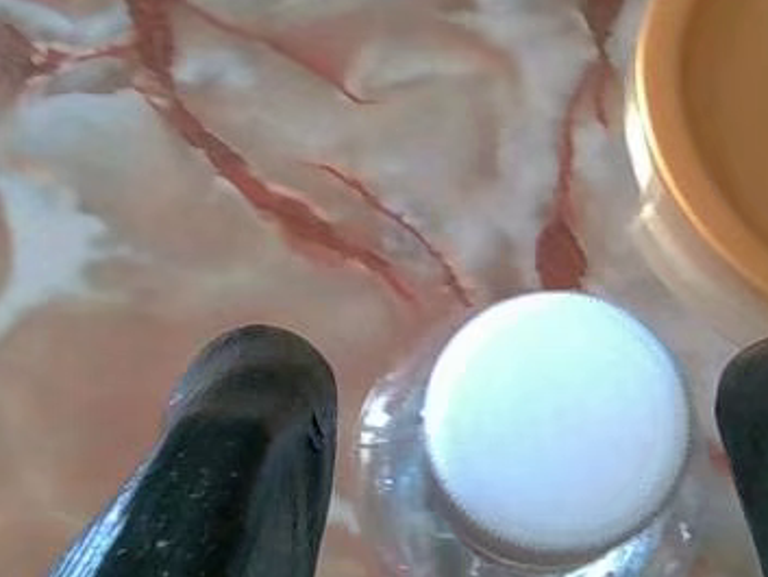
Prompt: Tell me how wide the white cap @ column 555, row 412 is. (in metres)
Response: It measures about 0.026 m.

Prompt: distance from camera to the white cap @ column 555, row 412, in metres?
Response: I'd say 0.087 m.

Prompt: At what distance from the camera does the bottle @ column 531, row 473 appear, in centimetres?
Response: The bottle @ column 531, row 473 sits about 8.5 cm away.

